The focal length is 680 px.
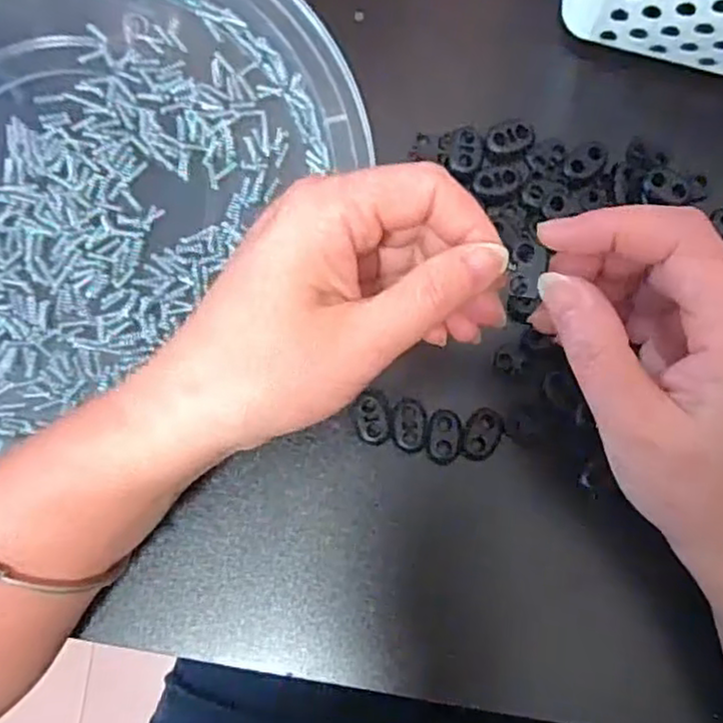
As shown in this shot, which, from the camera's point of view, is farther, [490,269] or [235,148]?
[235,148]

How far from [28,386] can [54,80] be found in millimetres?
129

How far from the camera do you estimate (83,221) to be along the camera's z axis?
302 mm

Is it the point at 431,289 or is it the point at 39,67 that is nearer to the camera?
the point at 431,289

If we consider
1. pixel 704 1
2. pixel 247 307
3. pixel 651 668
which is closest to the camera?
pixel 247 307

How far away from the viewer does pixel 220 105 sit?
0.311m

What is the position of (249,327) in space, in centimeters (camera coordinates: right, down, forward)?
(-3.0, -0.9, 19.8)

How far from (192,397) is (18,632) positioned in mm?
118

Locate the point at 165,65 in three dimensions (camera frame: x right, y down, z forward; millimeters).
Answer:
(-80, -123, 316)

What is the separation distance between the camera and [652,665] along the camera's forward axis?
30.9cm

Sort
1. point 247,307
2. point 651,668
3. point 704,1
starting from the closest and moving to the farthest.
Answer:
point 247,307
point 704,1
point 651,668

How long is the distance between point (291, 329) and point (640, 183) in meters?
0.185

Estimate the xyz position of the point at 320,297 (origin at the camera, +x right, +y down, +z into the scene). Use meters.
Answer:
(-0.011, -0.018, 0.207)

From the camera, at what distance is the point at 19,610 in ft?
0.782

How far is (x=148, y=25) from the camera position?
1.050ft

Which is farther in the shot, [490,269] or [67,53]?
[67,53]

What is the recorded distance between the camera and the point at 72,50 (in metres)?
0.318

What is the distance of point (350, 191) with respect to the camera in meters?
0.203

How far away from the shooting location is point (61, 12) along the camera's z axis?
325 mm

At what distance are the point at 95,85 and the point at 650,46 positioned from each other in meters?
0.238

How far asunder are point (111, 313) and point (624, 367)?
20.6 cm

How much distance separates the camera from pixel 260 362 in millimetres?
196

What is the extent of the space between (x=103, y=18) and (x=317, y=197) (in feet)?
0.598
